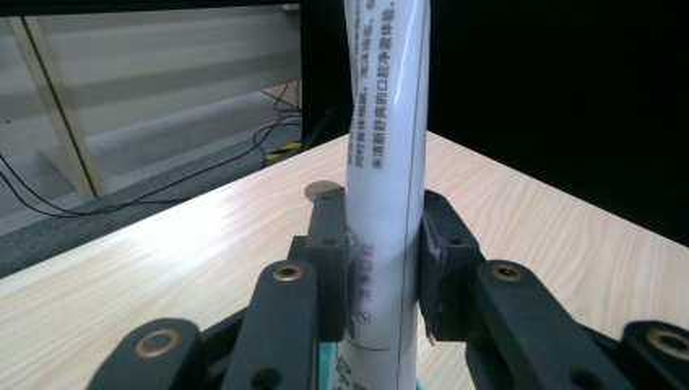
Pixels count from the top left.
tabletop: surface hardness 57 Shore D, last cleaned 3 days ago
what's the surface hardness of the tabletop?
The tabletop's surface hardness is 57 Shore D.
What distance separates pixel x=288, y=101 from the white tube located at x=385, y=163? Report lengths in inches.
Approx. 92.7 inches.
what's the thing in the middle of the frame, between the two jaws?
It's a white tube with Chinese text printed on it, which looks like a toothpaste tube.
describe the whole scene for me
A black two-jaw gripper is holding a white printed tube upright over a light wood-grain tabletop. Behind the table there's a large black area on the right, and on the left pale panels with black cables running along a grey floor.
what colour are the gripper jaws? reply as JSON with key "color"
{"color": "black"}
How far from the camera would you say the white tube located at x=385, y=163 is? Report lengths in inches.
Approx. 3.3 inches.
